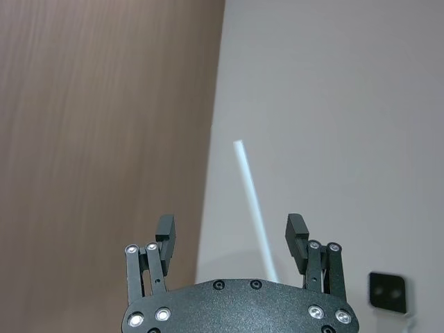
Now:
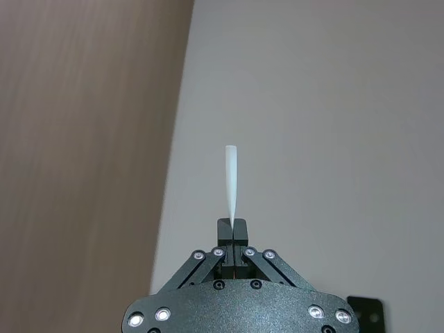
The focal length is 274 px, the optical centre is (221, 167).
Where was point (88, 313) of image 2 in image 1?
[180, 258]
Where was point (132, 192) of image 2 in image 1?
[205, 156]
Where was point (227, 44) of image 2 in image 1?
out of view
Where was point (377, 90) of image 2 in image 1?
out of view
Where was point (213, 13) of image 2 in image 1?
out of view
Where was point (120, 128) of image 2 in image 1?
[186, 100]
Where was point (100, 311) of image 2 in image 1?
[190, 257]
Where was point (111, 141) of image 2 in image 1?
[180, 113]
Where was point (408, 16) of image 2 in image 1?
out of view
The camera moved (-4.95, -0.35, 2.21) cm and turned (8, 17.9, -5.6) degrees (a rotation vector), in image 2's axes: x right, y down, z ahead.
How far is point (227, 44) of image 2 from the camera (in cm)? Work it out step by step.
Match in image 1: out of view, so can't triangulate
Depth ~ 83.9 cm
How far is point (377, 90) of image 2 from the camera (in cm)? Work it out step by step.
Match in image 1: out of view, so can't triangulate
Depth ~ 63.9 cm
